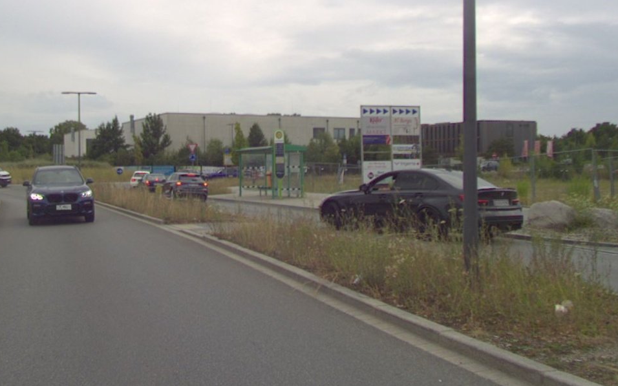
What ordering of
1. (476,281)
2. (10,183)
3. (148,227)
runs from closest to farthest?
(476,281) → (148,227) → (10,183)

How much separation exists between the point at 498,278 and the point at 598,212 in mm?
9851

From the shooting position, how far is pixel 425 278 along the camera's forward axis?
6.79 metres

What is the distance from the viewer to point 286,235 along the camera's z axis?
11.2 meters

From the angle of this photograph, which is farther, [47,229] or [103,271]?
[47,229]

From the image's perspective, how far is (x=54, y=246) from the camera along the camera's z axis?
12.5 meters

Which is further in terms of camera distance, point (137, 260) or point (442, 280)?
point (137, 260)

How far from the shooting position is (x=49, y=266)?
9.62 meters

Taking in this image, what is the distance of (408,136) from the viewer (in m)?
22.0

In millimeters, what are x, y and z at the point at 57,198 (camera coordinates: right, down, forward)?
(-7188, 160, 17586)

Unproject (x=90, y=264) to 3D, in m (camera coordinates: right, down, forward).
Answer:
(-3.52, 1.13, 10.04)

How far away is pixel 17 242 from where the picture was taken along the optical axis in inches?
529

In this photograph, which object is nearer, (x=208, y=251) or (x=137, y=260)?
(x=137, y=260)

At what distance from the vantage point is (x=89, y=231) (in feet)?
51.7

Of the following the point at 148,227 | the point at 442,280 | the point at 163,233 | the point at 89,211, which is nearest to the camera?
the point at 442,280

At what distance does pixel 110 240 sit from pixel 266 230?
3.69 meters

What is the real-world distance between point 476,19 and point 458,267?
2539 mm

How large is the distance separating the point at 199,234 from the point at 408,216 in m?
5.78

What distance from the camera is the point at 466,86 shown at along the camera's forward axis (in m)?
7.07

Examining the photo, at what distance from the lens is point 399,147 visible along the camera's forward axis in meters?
21.9

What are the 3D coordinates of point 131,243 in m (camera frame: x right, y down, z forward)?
(-3.60, 1.01, 12.81)

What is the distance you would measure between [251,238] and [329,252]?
2.49 m

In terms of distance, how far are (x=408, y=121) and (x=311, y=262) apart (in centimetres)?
1398
